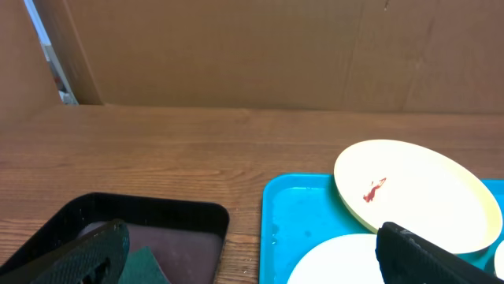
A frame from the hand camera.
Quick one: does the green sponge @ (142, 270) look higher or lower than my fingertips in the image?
The green sponge @ (142, 270) is lower in the image.

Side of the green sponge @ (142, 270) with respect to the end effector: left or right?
From what I can see, left.

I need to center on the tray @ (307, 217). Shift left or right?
From what I can see, right.

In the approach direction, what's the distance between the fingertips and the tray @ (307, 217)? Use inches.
Around 6.9 in to go.

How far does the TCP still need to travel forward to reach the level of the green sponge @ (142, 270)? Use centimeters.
Approximately 8.4 cm.

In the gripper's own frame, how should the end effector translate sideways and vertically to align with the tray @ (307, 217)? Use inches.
You'd move 2.7 in right and 5.9 in down.

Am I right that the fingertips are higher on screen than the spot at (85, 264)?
Yes.

